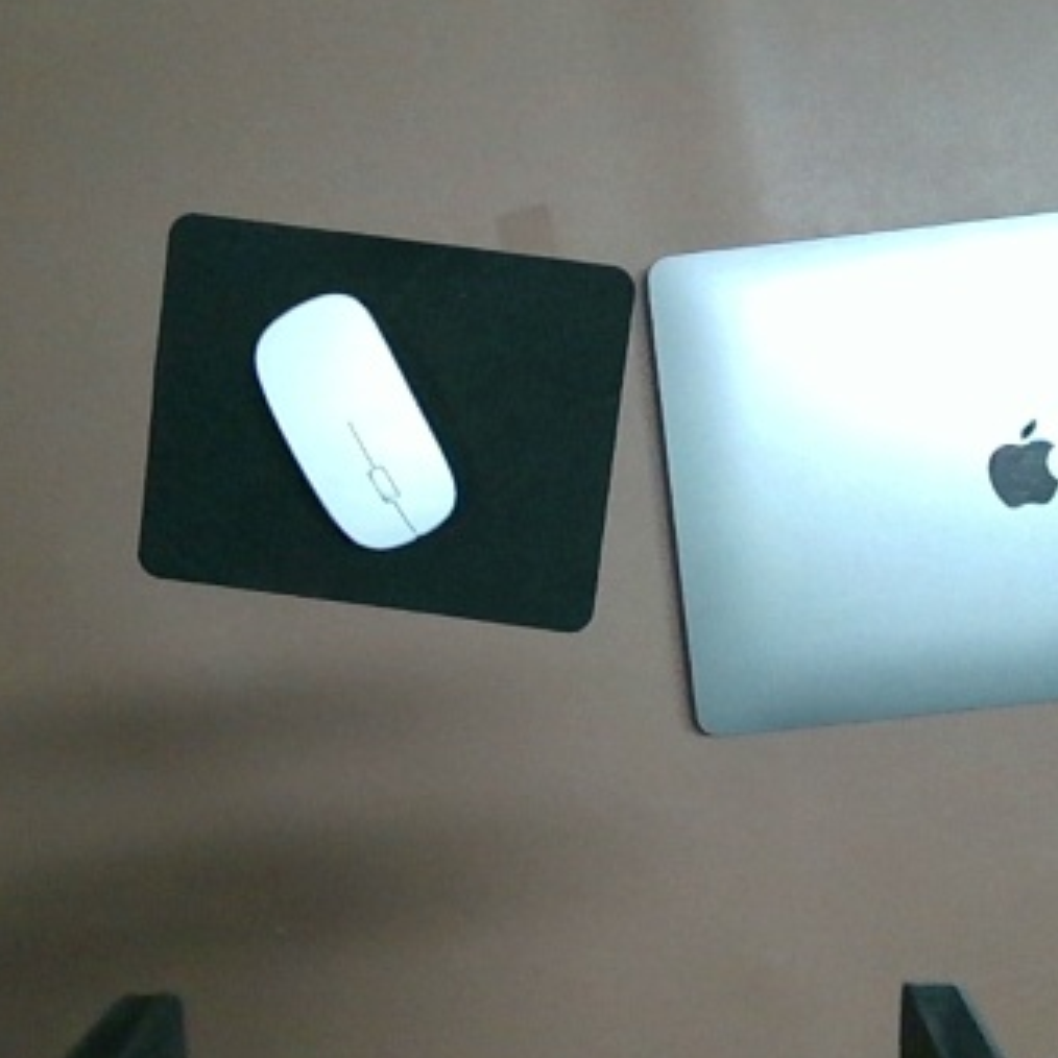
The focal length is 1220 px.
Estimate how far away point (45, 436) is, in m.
0.54
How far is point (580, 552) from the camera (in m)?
0.54
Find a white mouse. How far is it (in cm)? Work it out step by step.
Position in the image: (342, 402)
Edge pixels: (292, 308), (411, 539)
Size in pixels = √((411 - 292)² + (539 - 308)²) = 260 px
Physical size ≈ 11.0 cm
Depth = focal length · physical size / size in pixels = 1220 · 11.0 / 260 = 51.6 cm
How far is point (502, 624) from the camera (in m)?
0.54
